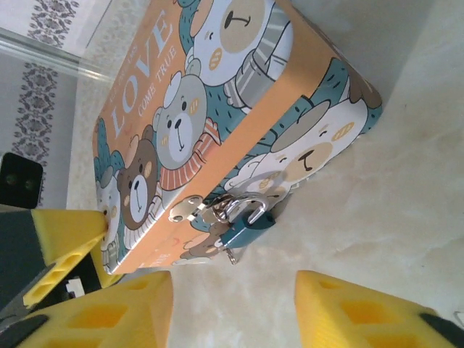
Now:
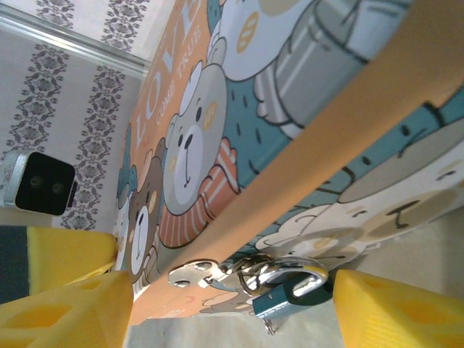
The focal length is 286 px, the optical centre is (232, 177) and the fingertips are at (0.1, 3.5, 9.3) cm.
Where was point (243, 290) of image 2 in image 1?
[214, 228]
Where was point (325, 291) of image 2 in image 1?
[268, 221]
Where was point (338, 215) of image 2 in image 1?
[272, 161]
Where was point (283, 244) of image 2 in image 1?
[241, 185]
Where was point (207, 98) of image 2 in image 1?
[190, 95]
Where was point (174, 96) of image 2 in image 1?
[155, 95]
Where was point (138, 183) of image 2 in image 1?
[125, 162]
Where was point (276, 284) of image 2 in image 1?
[237, 218]
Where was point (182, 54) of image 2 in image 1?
[159, 64]
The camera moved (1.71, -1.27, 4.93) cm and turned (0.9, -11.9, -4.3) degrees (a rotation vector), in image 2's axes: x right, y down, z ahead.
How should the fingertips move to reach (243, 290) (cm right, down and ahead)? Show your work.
Same point in image 1: (214, 228)
Lens distortion: small
Without the rotation = (214, 228) rotated by (-0.9, 11.9, 4.3) degrees = (270, 234)
Parallax in y = 234 − 290 = -56 px
Pixels from centre = 234 − 177 = 57 px
Depth = (focal length × move down − pixels from centre × move ahead) / parallax = (286 × (-1.27) − 57 × 4.93) / (-56) = (-363.22 − 281.01) / (-56) = -644.23 / (-56) = 11.5 cm
Right of the camera = (x − centre x) × depth / focal length = (243 − 232) × 11.5 / 286 = 0.4 cm
Down from the camera = (y − centre y) × depth / focal length = (290 − 177) × 11.5 / 286 = 4.5 cm
From the fingertips = (right, down, depth) − fingertips = (0.4, 4.5, 11.5) − (0.1, 3.5, 9.3) = (0.3, 1.0, 2.2) cm
Is that point where the fingertips would close? no
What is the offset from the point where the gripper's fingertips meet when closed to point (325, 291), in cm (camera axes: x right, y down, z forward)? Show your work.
Same point in image 1: (268, 221)
Lens distortion: small
Without the rotation = (268, 221) rotated by (-0.9, 11.9, 4.3) degrees = (327, 233)
Parallax in y = 233 − 291 = -58 px
Pixels from centre = 233 − 177 = 56 px
Depth = (focal length × move down − pixels from centre × move ahead) / parallax = (286 × (-1.27) − 56 × 4.93) / (-58) = (-363.22 − 276.08) / (-58) = -639.3 / (-58) = 11.0 cm
Right of the camera = (x − centre x) × depth / focal length = (325 − 232) × 11.0 / 286 = 3.6 cm
Down from the camera = (y − centre y) × depth / focal length = (291 − 177) × 11.0 / 286 = 4.4 cm
From the fingertips = (right, down, depth) − fingertips = (3.6, 4.4, 11.0) − (0.1, 3.5, 9.3) = (3.5, 0.9, 1.7) cm
Is that point where the fingertips would close? maybe
